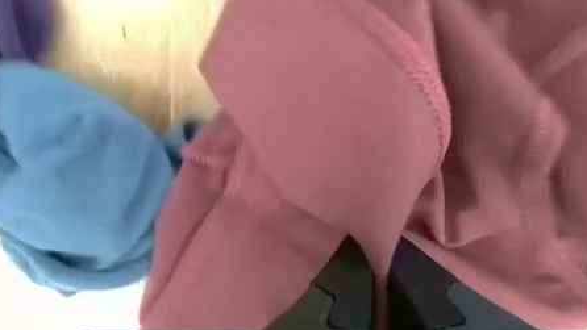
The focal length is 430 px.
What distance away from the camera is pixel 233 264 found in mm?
121

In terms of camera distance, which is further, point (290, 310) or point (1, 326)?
point (1, 326)

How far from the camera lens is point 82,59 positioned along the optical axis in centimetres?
16.1

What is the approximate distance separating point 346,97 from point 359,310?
5.5 centimetres

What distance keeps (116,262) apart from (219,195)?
3.7 centimetres

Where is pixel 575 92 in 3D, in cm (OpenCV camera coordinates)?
(7.7, -2.0, 10.9)

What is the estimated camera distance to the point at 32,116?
0.124 metres

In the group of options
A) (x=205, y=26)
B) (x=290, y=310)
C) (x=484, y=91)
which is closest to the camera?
(x=290, y=310)

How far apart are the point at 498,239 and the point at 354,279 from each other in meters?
0.067

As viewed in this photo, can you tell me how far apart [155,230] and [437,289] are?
9.0 centimetres

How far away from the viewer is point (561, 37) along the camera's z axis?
0.110 meters

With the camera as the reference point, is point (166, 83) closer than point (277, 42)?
No

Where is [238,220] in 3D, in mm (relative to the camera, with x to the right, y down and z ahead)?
(-15, 16, 124)

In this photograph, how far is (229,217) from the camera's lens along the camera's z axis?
125 millimetres

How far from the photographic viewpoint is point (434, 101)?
0.095 m

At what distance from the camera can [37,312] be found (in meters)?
0.184

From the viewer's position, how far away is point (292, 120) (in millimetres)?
111

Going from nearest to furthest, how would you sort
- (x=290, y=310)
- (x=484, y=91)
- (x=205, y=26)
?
1. (x=290, y=310)
2. (x=484, y=91)
3. (x=205, y=26)

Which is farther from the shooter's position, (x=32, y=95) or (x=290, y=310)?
(x=32, y=95)

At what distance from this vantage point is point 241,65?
119 millimetres

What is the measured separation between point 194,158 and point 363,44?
6.2cm

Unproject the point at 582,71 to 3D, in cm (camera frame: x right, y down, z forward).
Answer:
(7.8, -2.5, 10.8)

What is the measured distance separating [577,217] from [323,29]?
0.286 feet
